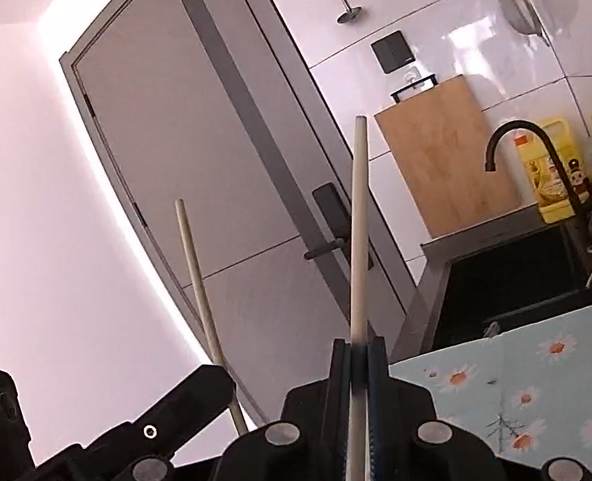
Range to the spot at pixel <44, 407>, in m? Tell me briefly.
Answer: Somewhere near 1.11 m.
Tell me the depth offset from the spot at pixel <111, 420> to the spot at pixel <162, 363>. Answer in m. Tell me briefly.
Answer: About 0.26 m further away.
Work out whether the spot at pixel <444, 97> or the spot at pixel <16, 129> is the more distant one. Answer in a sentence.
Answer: The spot at pixel <16, 129> is more distant.
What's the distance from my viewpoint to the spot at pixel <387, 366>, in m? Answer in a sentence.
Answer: It's about 0.10 m away.
